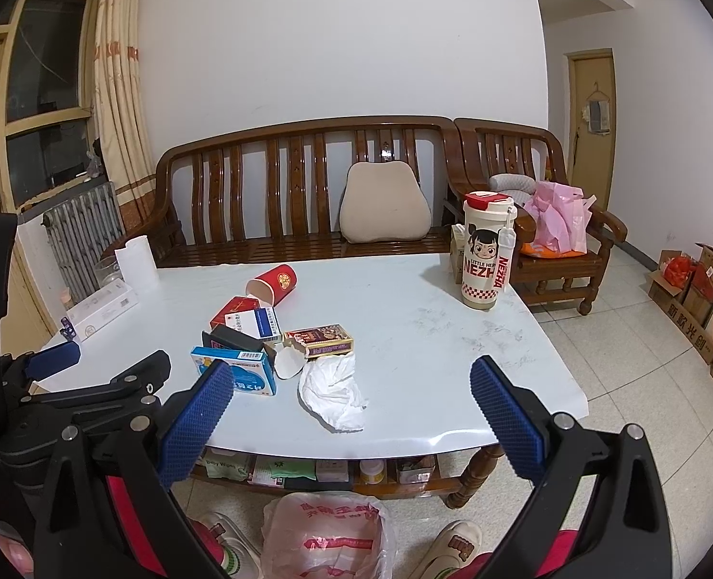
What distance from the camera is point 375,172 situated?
1.334m

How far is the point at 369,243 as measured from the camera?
1344 millimetres

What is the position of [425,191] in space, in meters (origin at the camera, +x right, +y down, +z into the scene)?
(0.372, -0.525, 1.504)

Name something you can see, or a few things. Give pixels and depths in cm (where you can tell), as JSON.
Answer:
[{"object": "plastic bag", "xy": [328, 547]}, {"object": "cup", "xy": [273, 283], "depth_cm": 51.5}]

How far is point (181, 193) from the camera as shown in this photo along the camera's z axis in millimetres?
1461

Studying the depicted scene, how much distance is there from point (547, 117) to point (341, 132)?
1277 mm

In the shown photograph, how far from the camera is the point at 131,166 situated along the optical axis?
1116 millimetres

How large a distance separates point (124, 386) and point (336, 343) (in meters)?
0.316

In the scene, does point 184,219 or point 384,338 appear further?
point 184,219

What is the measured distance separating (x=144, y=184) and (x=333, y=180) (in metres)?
1.070

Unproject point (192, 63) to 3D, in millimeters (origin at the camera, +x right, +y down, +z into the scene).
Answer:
(-919, -1255, 1089)

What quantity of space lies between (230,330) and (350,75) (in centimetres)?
143.7

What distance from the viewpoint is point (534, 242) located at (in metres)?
1.033

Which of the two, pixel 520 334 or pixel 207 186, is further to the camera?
pixel 207 186

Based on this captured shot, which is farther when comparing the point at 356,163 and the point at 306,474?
the point at 356,163

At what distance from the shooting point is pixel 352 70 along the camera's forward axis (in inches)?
47.50

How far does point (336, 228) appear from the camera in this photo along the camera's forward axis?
1.496 m

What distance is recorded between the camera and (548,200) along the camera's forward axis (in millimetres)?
1041
